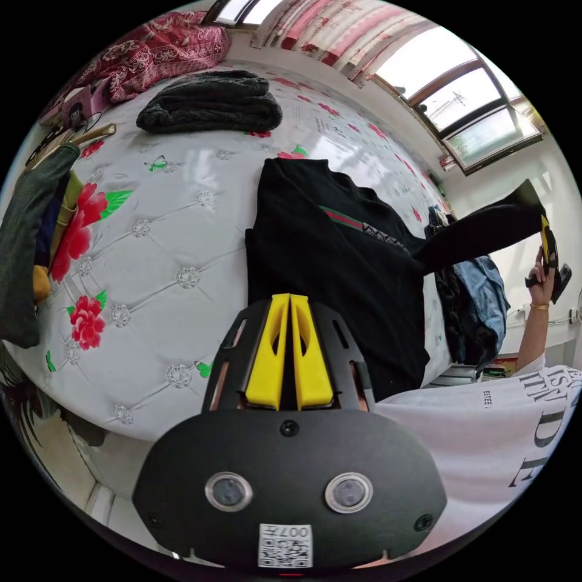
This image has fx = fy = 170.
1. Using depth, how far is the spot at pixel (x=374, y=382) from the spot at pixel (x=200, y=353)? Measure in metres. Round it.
0.51 metres
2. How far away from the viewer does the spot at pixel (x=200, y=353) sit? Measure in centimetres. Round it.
31 centimetres
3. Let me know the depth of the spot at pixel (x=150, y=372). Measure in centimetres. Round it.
25 centimetres
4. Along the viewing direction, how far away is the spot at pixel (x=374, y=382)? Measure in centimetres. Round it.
47 centimetres
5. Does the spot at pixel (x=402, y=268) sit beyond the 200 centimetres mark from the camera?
no
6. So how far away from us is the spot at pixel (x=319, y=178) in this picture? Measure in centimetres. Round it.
54 centimetres
